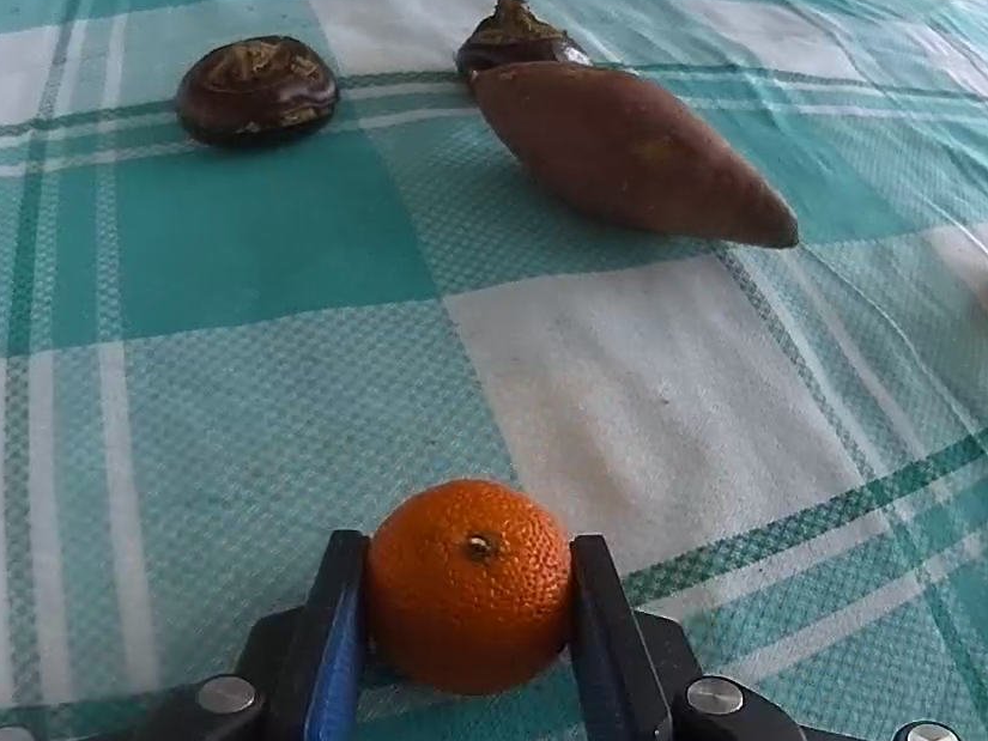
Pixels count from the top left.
- A horizontal line sweeps down the photo from the top edge. Which of the small orange tangerine at (468, 601) or the sweet potato does it touch first?
- the sweet potato
- Viewing this photo on a small screen that starts at the top and scrolls down, which of the small orange tangerine at (468, 601) or the sweet potato comes into view first?
- the sweet potato
- A vertical line sweeps across the photo from right to left. Which does it reach last, the sweet potato or the small orange tangerine at (468, 601)?
- the small orange tangerine
- If the arm swaps the places of the small orange tangerine at (468, 601) and the sweet potato, which way does the sweet potato travel in the image, left or right?
- left
- If this photo were converted to a disparity image with closer points shown lighter, which would be darker, the sweet potato or the small orange tangerine at (468, 601)?
- the sweet potato
- Switching sharp focus from the small orange tangerine at (468, 601) to the sweet potato, should the focus distance move nearer or farther?
- farther
